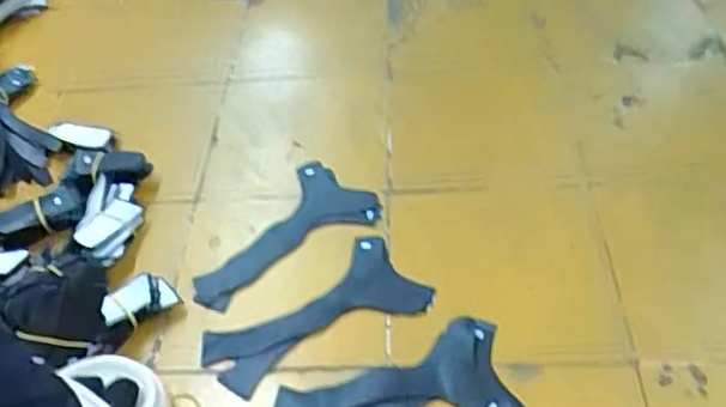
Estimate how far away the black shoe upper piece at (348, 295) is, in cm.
60.3
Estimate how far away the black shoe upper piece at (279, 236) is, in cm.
66.3
